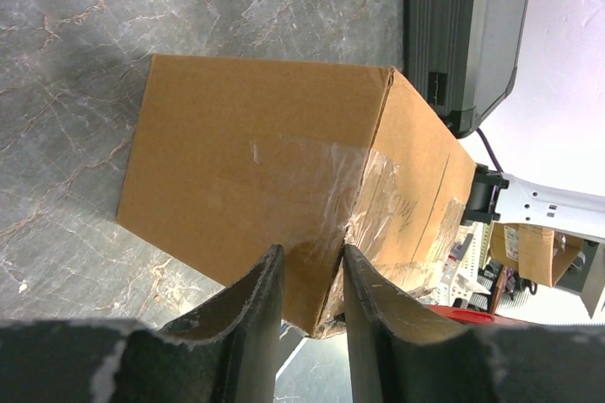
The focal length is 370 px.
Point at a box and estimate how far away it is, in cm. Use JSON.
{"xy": [299, 155], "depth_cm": 15.5}
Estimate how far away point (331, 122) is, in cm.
14.8
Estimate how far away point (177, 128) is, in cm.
20.2
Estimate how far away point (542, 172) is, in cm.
77.0
